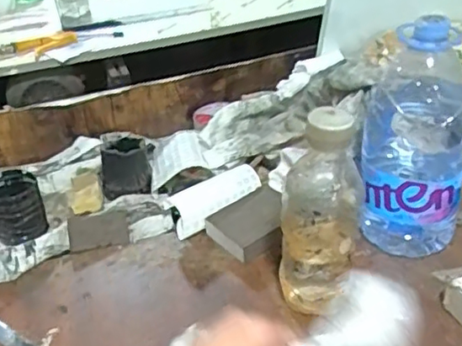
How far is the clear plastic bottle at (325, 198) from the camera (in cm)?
55.7
